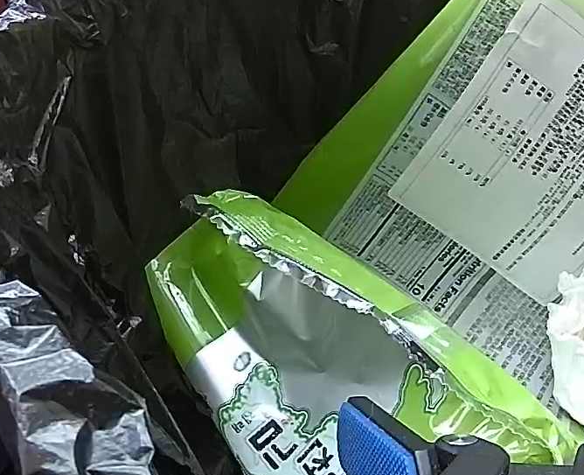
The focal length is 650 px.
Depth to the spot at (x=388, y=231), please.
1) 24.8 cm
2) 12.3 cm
1)

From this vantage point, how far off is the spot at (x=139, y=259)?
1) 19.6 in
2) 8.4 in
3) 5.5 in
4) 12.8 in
2)

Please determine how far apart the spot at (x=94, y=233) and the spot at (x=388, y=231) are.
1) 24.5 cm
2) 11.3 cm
2)

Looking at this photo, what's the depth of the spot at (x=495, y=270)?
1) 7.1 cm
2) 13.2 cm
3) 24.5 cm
3)

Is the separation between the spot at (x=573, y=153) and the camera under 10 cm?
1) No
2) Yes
1)

